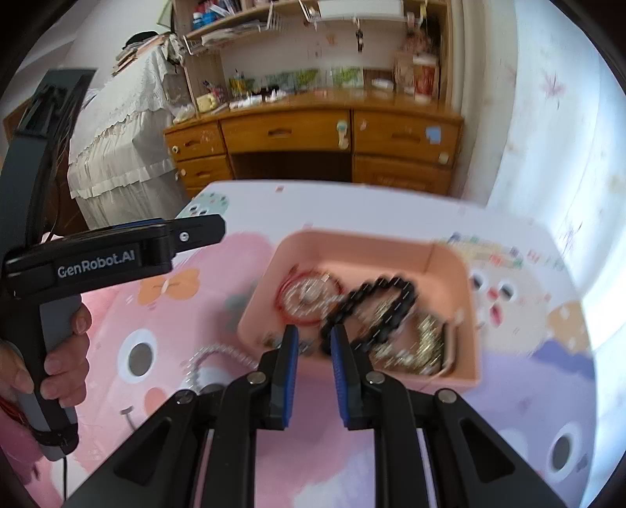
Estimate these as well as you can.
How far back from the lens is the varnished wooden dresser at pixel <313, 133>? Reply in plain English.

The distance from the camera to the varnished wooden dresser at pixel <313, 133> is 687 millimeters.

How far does the camera sit from the pink jewelry box at pixel <352, 246>? Reply in plain English.

The estimated depth of the pink jewelry box at pixel <352, 246> from the camera is 232 millimeters.

The pink jewelry box at pixel <352, 246> and the tray at pixel <450, 269>: distance? Reply in plain English.

A string stretched from the pink jewelry box at pixel <352, 246> to the tray at pixel <450, 269> would measure 99 millimeters.

Give the depth of pixel <211, 326> relative to the camera. Reply in plain English.

The estimated depth of pixel <211, 326> from the camera is 222 millimeters.

depth of pixel <254, 146> relative to the tray at pixel <450, 269>, how much more
Reply in plain English.

Measured from the camera, pixel <254, 146> sits behind the tray at pixel <450, 269> by 577 millimeters.

